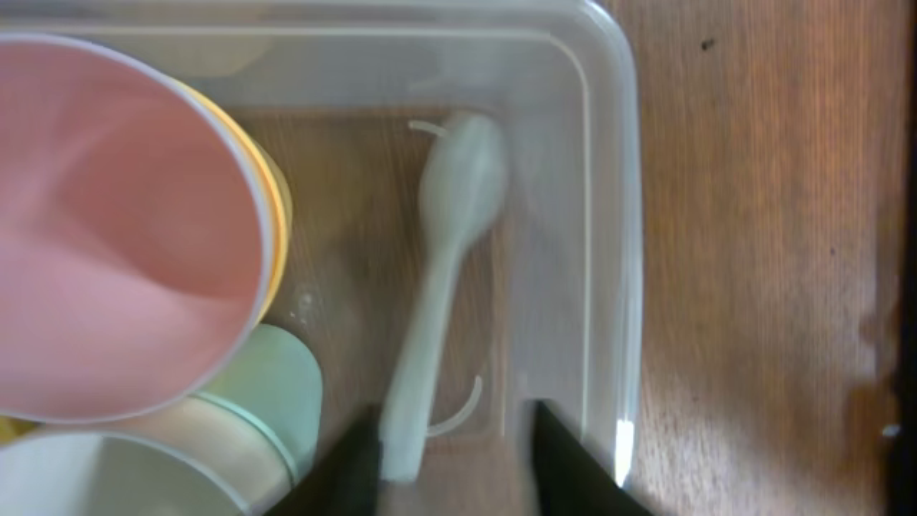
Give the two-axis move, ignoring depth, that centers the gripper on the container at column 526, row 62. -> Just 0.029 m right and 0.061 m up.
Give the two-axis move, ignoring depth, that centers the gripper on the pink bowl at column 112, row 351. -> Just 0.078 m left and 0.007 m up.
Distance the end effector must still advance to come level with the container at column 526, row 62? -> 0.143 m in the pointing direction.
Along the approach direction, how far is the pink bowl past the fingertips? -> Approximately 0.014 m.
